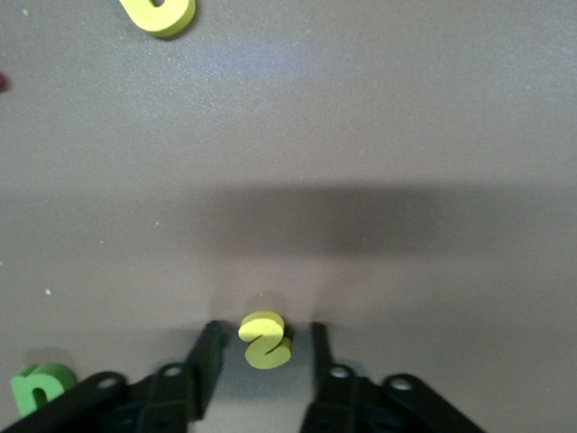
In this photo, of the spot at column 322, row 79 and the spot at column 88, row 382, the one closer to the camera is the spot at column 88, row 382.
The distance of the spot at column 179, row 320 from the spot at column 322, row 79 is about 12 centimeters.
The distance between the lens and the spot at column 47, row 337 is 16 centimeters.
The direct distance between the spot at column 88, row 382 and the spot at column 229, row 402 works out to 8 centimeters.
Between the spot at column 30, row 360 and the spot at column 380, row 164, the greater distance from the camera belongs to the spot at column 30, row 360.
